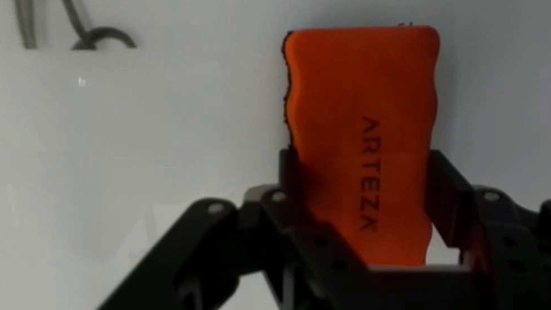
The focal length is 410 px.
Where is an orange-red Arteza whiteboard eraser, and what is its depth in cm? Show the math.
Pixel: (360, 101)
Edges: (292, 146), (429, 146)
Span in the image = 429 - 292 = 137 px
Physical span ≈ 5.1 cm
Depth = focal length × physical span / span in the image = 410 × 5.1 / 137 = 15.3 cm
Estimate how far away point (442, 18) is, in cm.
18.6
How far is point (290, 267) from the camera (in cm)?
9.9
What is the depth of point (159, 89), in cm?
14.5
